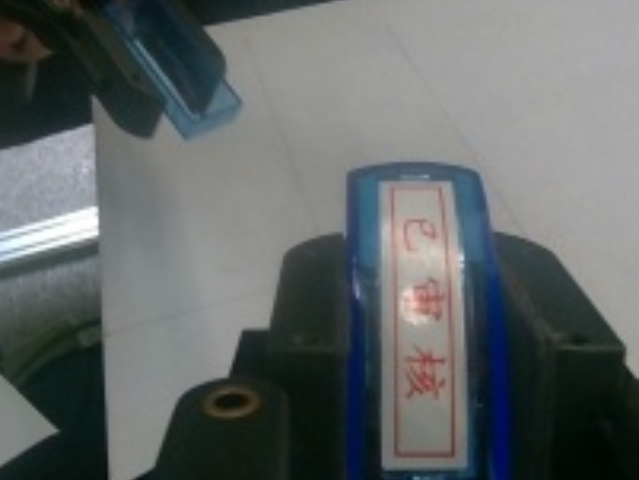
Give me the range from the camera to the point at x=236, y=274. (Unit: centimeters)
32.9 cm

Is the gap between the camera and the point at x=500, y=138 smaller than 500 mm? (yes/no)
yes

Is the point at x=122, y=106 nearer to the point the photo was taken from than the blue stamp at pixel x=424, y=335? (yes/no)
no

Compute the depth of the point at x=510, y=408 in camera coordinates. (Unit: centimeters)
8.1 cm

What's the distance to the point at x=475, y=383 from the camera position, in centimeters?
8.3 cm

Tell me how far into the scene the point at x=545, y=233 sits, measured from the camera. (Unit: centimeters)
32.3 cm

